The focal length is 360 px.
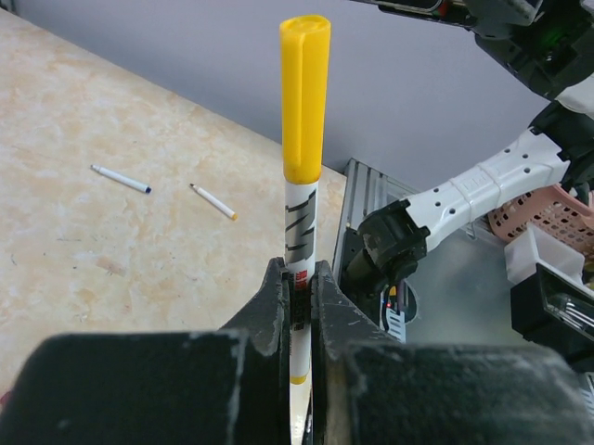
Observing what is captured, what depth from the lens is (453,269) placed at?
2.235ft

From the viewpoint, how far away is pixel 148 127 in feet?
1.952

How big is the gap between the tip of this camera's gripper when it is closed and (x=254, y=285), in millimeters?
350

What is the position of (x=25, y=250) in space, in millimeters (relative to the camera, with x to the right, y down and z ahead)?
(-304, 31, 394)

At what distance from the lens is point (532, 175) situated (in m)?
0.423

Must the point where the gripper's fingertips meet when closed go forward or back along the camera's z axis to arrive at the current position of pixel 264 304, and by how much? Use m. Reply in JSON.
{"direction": "back", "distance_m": 0.053}

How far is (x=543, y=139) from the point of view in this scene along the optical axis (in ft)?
1.417

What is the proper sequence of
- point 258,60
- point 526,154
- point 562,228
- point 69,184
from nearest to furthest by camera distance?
point 526,154 → point 69,184 → point 258,60 → point 562,228

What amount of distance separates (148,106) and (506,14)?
0.614 metres

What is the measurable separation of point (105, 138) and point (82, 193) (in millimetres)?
117

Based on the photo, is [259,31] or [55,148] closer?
[55,148]

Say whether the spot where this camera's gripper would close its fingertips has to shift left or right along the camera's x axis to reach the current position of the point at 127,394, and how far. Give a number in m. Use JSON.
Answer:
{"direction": "left", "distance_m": 0.016}

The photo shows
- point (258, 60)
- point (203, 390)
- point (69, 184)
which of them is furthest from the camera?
point (258, 60)

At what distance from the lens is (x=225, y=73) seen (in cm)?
69.4

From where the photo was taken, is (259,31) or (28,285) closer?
(28,285)

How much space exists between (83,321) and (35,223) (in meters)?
0.138

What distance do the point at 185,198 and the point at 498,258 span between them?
648mm

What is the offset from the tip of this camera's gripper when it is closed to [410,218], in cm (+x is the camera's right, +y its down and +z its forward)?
(13.6, -2.5, 30.6)

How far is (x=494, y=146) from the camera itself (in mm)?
705

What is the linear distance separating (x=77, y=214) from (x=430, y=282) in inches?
21.56

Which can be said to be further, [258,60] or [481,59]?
[258,60]

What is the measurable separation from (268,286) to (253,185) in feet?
1.677

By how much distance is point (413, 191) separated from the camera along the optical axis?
796 mm

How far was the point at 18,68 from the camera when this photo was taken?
56.0cm

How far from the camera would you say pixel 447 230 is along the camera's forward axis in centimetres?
45.1

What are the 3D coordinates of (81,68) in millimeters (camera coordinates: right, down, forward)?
(-382, -269, 621)

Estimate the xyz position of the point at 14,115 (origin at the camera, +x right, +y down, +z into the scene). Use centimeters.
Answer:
(-40.2, -15.1, 50.2)
